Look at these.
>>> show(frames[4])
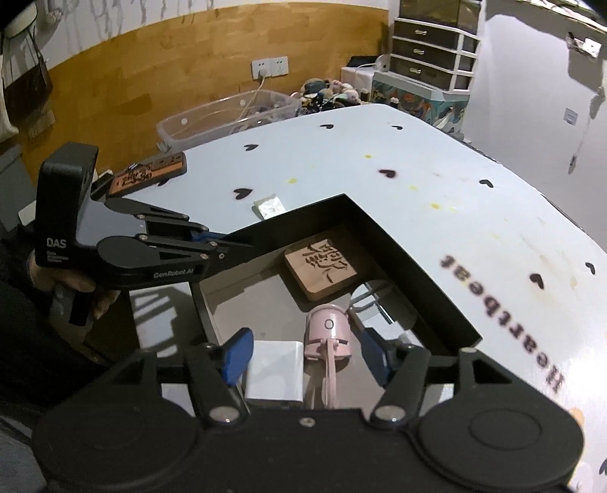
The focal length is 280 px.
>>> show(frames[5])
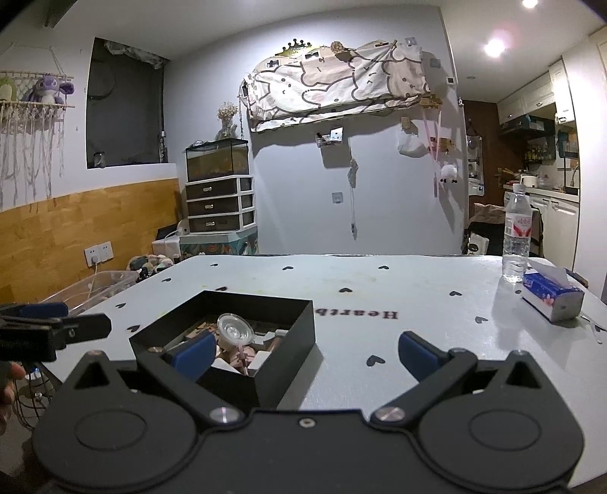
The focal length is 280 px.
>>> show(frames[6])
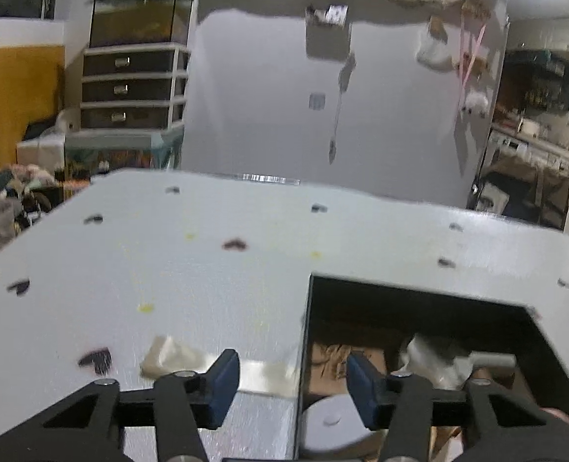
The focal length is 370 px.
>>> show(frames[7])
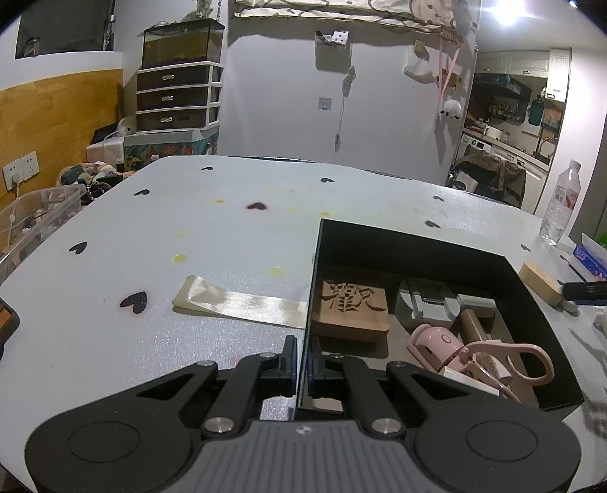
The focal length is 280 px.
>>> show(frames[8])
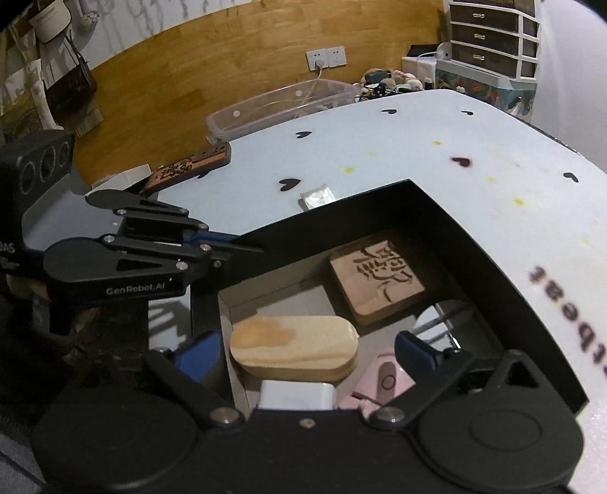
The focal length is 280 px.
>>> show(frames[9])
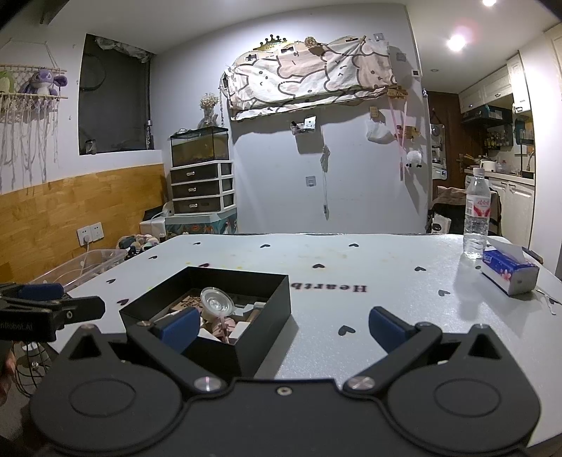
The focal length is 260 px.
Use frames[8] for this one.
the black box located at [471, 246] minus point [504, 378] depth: 4 in
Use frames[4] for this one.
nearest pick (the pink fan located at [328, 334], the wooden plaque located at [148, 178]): the pink fan
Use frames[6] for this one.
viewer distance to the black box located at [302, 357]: 8 in
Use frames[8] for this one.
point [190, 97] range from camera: 34 in
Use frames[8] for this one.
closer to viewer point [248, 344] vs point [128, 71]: point [248, 344]
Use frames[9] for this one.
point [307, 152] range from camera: 54 in
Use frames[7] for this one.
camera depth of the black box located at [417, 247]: 10 in
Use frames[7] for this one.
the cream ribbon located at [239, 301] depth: 10 in
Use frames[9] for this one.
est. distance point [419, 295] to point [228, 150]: 54 in
